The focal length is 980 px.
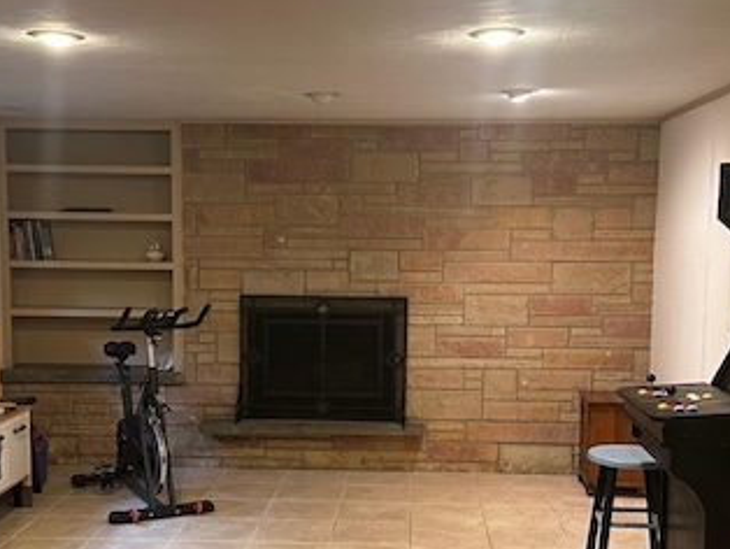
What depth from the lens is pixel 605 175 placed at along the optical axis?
6.08 meters

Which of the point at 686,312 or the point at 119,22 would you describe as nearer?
the point at 119,22

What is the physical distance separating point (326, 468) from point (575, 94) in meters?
2.75

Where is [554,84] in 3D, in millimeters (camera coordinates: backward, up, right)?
(-4601, 862, 869)

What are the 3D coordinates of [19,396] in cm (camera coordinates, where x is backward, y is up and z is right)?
(-616, -78, -219)

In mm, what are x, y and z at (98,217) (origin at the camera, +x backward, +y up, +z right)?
(-6265, 356, -1693)

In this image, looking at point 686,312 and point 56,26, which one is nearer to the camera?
point 56,26

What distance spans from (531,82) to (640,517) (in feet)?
7.64

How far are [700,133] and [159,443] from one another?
3.22 meters

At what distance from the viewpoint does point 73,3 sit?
2.95 metres

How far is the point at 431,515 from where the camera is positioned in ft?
17.0

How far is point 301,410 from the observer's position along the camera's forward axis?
20.4 ft

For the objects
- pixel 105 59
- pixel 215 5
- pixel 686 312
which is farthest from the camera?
pixel 686 312

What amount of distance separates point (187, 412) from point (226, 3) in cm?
380

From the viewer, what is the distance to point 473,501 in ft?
18.0

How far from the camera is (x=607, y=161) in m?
6.08

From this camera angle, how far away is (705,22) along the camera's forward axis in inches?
125

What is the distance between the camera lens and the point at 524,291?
20.1 ft

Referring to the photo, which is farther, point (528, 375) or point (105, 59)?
point (528, 375)

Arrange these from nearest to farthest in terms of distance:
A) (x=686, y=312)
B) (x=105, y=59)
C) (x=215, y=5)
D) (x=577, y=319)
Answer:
(x=215, y=5) < (x=105, y=59) < (x=686, y=312) < (x=577, y=319)

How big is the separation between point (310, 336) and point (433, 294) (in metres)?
0.82

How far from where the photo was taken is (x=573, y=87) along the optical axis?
184 inches

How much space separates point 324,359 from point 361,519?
4.57ft
